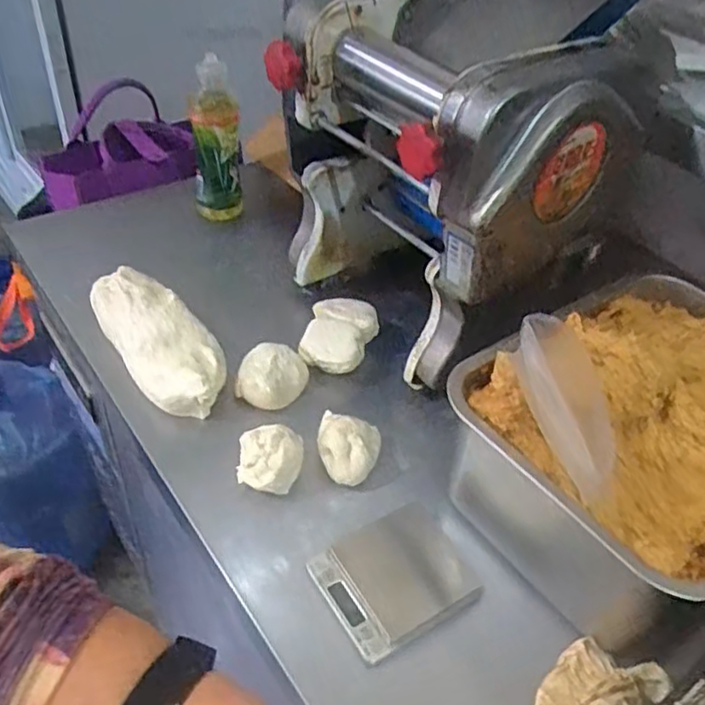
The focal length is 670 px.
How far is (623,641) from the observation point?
54.8cm

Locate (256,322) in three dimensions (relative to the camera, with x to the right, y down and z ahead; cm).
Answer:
(-13.4, -4.2, 93.4)

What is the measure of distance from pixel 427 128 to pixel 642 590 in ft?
1.354

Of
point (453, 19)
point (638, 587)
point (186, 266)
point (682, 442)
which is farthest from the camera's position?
point (186, 266)

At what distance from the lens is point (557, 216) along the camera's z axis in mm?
647

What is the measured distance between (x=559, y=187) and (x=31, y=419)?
40.89 inches

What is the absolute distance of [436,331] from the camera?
714 mm

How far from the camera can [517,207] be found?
0.590 metres

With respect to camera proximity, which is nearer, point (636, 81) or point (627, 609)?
point (627, 609)

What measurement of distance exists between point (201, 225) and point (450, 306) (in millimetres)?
493

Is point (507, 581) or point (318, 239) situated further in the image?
point (318, 239)

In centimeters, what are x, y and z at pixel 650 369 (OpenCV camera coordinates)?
(26.5, 1.6, 59.3)

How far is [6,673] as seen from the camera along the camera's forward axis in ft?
0.853

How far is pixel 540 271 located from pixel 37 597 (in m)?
0.580

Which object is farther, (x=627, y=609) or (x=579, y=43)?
(x=579, y=43)

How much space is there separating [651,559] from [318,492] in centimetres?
31.6

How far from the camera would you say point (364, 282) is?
3.205ft

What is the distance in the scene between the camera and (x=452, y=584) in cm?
58.5

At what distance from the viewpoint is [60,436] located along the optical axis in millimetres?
1237

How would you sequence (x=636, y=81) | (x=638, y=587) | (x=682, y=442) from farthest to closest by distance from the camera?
(x=636, y=81)
(x=682, y=442)
(x=638, y=587)

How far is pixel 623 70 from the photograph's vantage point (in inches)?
25.63

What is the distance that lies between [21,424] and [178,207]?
51.9 cm

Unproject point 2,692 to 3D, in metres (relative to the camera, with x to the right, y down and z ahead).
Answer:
(-0.135, 0.132, 0.258)
